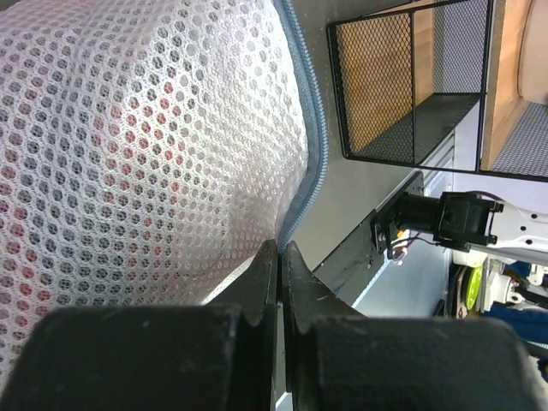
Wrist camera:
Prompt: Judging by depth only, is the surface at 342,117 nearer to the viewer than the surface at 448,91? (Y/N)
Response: Y

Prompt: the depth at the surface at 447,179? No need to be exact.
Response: The camera is 79 centimetres from the surface at 447,179.

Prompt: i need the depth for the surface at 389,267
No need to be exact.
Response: Depth: 62 centimetres.

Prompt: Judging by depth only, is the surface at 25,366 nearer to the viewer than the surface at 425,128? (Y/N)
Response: Y

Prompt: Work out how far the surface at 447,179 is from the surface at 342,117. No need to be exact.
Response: Best guess: 50 centimetres.

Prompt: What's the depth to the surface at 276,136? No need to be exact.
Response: 14 centimetres.

